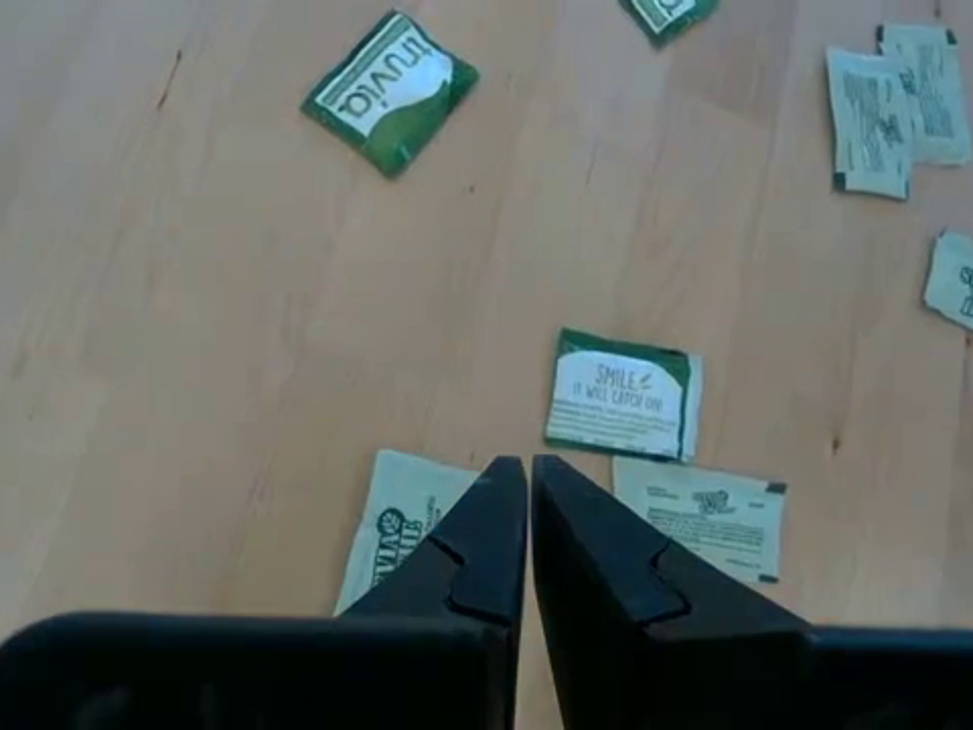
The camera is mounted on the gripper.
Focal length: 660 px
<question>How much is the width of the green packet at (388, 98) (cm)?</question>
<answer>My estimate is 3.8 cm.</answer>
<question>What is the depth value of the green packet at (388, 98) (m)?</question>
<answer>It's 0.220 m away.</answer>
